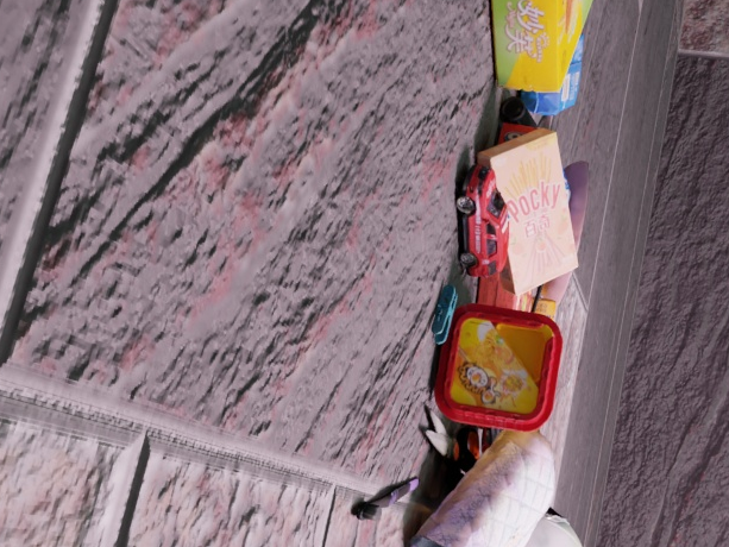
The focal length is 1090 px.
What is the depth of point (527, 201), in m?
1.113
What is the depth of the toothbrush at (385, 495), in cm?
94.7
